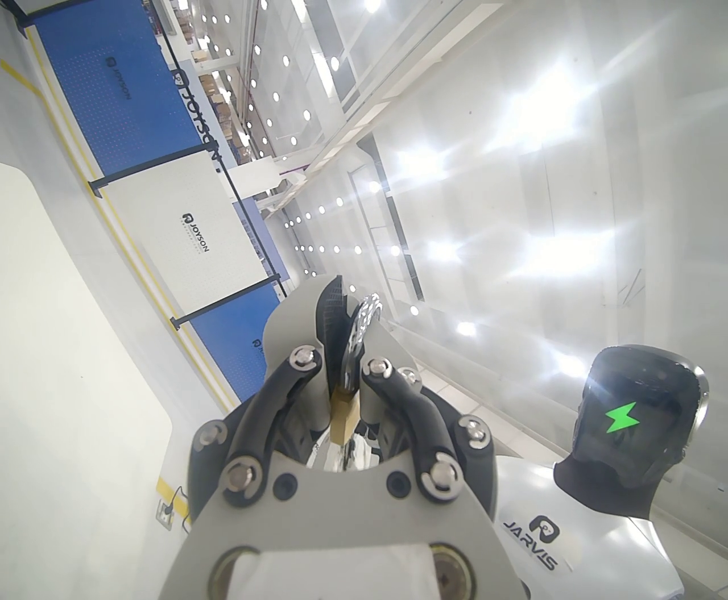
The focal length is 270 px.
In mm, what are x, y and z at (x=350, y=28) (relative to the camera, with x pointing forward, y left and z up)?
(5142, 59, 5449)

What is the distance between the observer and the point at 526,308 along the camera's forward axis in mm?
5105

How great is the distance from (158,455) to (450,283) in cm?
655.4

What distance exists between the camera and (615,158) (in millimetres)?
3055

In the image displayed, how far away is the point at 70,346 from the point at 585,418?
86.1 centimetres

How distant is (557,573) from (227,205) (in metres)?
3.125

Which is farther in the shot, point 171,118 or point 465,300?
point 465,300

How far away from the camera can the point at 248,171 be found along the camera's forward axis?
23.815 feet

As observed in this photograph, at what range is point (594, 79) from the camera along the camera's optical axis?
286.0cm

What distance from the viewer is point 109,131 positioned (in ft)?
7.351

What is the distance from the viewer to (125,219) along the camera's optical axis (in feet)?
8.084

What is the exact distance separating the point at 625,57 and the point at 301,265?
9355mm

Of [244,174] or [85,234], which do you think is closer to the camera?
[85,234]

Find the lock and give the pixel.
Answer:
(342, 421)

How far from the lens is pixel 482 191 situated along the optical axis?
4805 millimetres

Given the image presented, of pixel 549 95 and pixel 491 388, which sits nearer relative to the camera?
pixel 549 95

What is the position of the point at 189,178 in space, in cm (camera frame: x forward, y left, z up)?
(254.2, 157.2, 116.5)

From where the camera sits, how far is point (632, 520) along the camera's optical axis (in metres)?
0.330
